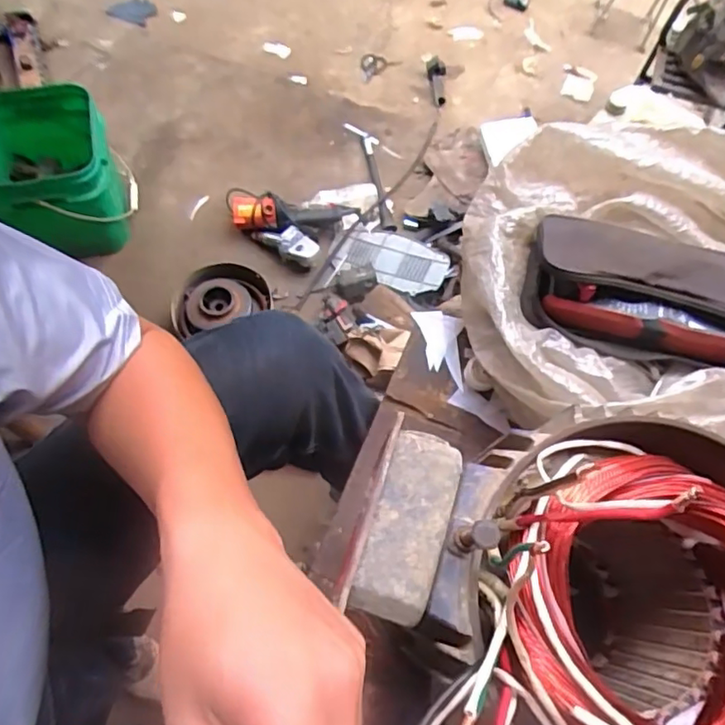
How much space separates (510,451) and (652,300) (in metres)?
0.267

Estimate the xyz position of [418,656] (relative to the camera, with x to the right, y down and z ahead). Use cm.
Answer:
(4.6, 24.2, 48.6)

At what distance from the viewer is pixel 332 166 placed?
176.6 cm

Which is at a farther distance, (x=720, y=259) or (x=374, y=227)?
(x=374, y=227)

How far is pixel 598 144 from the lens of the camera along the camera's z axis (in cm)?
59.4

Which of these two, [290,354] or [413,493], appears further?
[290,354]

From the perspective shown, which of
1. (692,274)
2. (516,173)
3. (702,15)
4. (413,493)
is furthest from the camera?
(702,15)

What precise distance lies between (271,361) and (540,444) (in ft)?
0.727

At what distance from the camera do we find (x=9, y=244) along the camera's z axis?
32.0cm

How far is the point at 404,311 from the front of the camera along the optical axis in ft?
5.006

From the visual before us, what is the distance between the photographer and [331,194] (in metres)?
1.715

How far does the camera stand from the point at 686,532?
38.9cm

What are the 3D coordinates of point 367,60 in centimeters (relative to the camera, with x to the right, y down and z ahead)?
(2.0, -109.2, 206.9)

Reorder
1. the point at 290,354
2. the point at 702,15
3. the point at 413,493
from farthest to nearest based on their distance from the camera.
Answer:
the point at 702,15, the point at 290,354, the point at 413,493

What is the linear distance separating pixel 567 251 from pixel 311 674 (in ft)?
1.474

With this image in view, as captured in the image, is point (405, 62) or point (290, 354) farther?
point (405, 62)

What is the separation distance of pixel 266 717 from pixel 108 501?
0.420 meters

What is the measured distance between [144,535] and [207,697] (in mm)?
398

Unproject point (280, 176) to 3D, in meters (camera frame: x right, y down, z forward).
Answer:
(-0.247, -0.559, 1.728)

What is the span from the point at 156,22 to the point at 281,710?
8.365 feet

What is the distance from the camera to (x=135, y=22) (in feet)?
7.165

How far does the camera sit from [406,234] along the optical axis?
5.494ft

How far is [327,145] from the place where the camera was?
1816 mm
